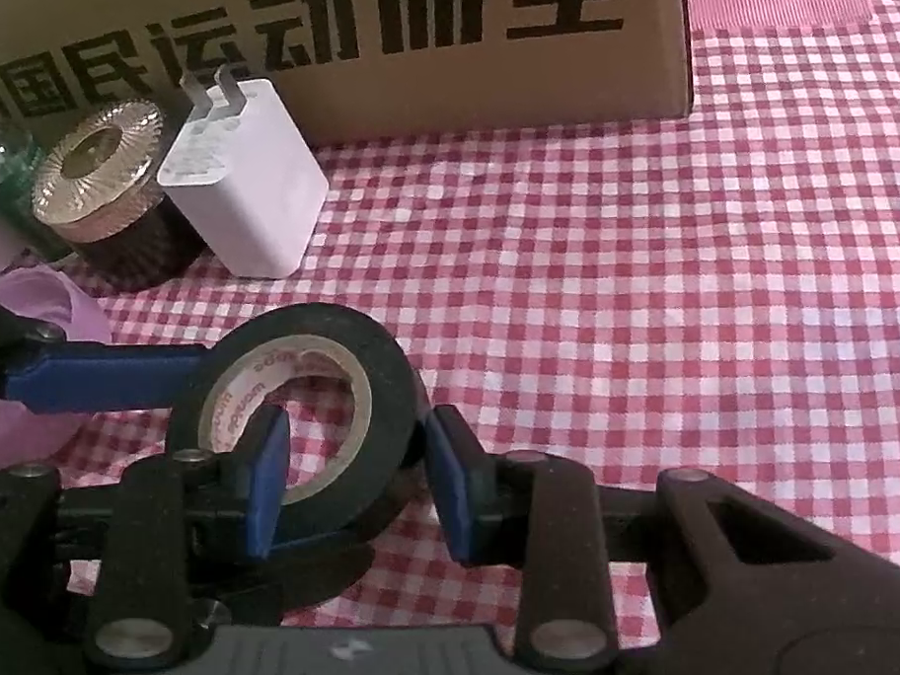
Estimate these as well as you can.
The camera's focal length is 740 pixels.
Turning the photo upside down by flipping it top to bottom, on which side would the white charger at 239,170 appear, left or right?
Left
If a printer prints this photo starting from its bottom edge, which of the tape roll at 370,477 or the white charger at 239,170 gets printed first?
The tape roll
